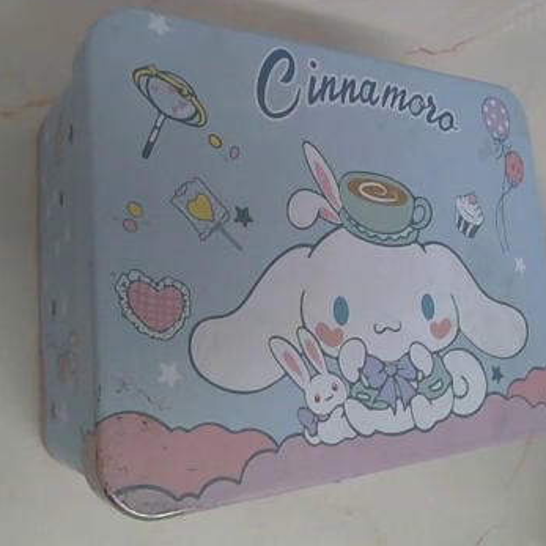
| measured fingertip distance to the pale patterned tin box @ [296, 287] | 8.3 centimeters. |
